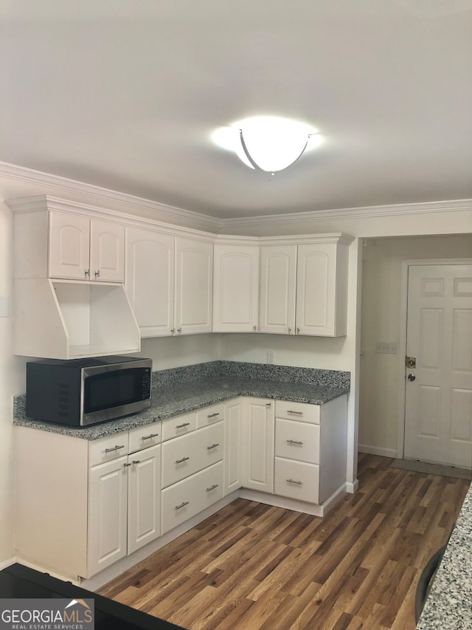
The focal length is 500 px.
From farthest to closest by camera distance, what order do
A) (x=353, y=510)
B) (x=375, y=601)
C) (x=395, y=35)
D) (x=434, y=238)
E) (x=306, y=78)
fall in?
(x=434, y=238) → (x=353, y=510) → (x=375, y=601) → (x=306, y=78) → (x=395, y=35)

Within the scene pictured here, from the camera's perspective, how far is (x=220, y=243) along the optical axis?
438cm

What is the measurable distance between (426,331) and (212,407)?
2.57m

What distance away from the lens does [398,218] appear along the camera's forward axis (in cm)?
409

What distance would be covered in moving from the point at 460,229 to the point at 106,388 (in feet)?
9.53

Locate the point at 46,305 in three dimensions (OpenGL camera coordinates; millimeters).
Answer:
(-1085, 55, -2850)

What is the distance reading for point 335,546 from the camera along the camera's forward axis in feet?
11.1

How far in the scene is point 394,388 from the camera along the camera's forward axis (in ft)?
17.5

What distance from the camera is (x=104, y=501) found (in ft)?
9.24

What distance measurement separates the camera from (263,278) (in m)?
4.41

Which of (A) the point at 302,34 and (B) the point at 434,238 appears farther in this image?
(B) the point at 434,238

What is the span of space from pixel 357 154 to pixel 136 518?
248 cm

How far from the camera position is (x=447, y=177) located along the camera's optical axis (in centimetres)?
312

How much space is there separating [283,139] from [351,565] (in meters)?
2.58

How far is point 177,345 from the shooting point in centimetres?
445

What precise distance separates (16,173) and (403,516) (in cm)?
367

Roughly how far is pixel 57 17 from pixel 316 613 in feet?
9.47

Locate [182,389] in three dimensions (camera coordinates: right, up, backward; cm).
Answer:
(-44, -62, -413)

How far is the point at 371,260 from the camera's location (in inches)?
212

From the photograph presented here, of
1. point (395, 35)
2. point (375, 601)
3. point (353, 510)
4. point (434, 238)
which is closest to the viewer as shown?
point (395, 35)

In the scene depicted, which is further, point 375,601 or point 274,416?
point 274,416

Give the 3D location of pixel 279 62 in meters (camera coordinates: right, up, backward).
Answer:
(0.14, 0.83, -1.64)

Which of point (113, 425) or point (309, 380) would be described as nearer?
point (113, 425)
